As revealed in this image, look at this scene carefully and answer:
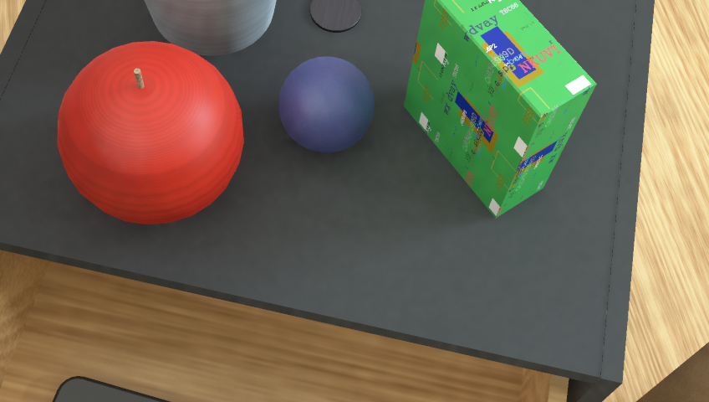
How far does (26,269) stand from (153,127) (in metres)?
0.16

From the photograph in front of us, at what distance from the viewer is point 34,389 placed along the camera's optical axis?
479mm

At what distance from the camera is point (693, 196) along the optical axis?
2.252ft

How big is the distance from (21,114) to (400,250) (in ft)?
0.60

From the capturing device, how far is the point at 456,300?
40.9cm

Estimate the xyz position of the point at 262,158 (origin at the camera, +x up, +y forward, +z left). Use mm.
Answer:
(19, 434, 42)

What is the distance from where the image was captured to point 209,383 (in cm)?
48.6

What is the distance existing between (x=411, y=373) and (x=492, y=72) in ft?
0.63

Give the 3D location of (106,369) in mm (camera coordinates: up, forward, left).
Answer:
(-86, 486, 126)

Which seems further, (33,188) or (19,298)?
(19,298)

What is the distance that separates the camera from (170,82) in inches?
14.52

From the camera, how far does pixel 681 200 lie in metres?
0.68

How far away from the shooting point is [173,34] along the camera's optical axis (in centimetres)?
44.8

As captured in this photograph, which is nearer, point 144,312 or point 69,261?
point 69,261

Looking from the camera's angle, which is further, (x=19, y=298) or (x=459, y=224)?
(x=19, y=298)

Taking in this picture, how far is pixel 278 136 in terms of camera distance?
44.0 cm

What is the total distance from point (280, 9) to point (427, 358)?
0.19 metres
